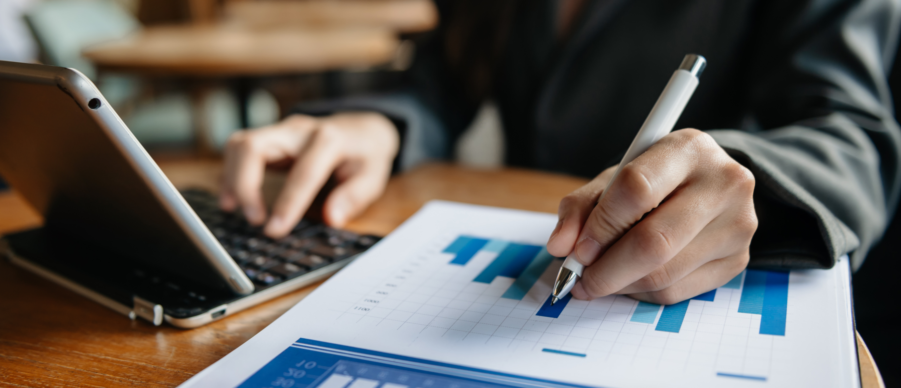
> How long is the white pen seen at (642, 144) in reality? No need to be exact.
136mm
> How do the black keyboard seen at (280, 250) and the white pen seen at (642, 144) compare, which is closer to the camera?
The white pen
